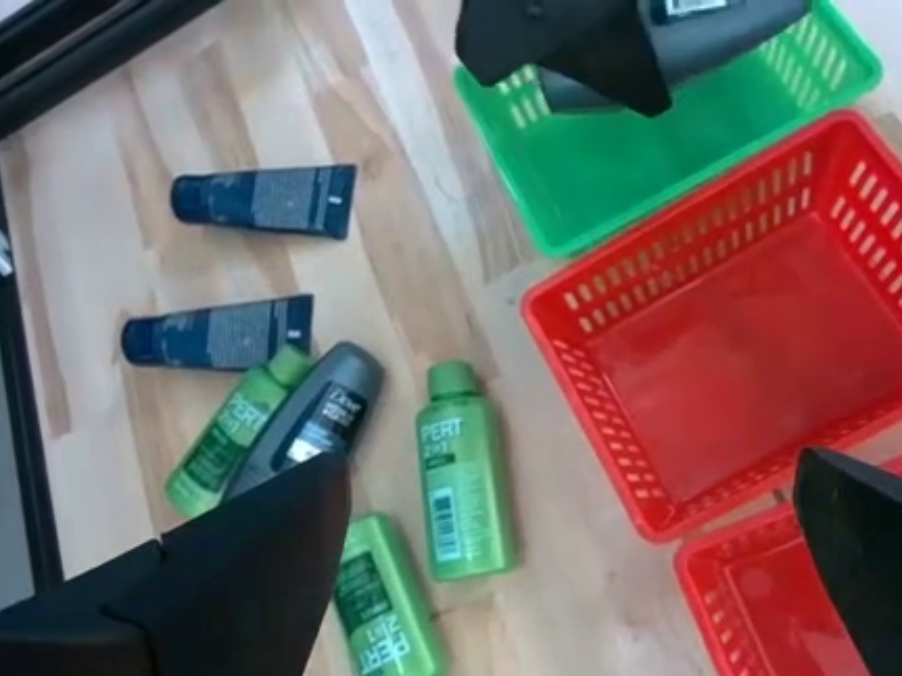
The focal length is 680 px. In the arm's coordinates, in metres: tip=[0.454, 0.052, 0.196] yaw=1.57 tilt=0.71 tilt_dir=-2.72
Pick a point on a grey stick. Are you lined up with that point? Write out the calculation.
Grey stick: at (316, 407)
Spot straight below the gripper: (687, 531)
Offset right in the image ≈ -0.168 m
Offset up in the image ≈ 0.059 m
Image right, in the arm's axes = (cos(yaw), sin(yaw)) = (cos(1.57), sin(1.57)) = (0.001, 1.000)
Image up, in the arm's axes = (-sin(yaw), cos(yaw)) = (-1.000, 0.001)
Move = offset right × image right + offset up × image up = -0.168 × (0.001, 1.000) + 0.059 × (-1.000, 0.001) = (-0.059, -0.168) m
Target = tip + move = (0.454, 0.052) + (-0.059, -0.168) = (0.395, -0.116) m
Distance to move = √((-0.059)² + (-0.168)²) = 0.178 m
Lined up (within 0.02 m)? 0.178 ≥ 0.02, so no
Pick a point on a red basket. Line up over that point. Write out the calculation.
Red basket: at (779, 336)
Spot straight below the gripper: (687, 531)
Offset right in the image ≈ 0.039 m
Offset up in the image ≈ 0.087 m
Image right, in the arm's axes = (cos(yaw), sin(yaw)) = (cos(1.57), sin(1.57)) = (0.001, 1.000)
Image up, in the arm's axes = (-sin(yaw), cos(yaw)) = (-1.000, 0.001)
Move = offset right × image right + offset up × image up = 0.039 × (0.001, 1.000) + 0.087 × (-1.000, 0.001) = (-0.087, 0.039) m
Target = tip + move = (0.454, 0.052) + (-0.087, 0.039) = (0.367, 0.091) m
Distance to move = √((-0.087)² + 0.039²) = 0.095 m
Lined up already (within 0.02 m)? 0.095 ≥ 0.02, so no
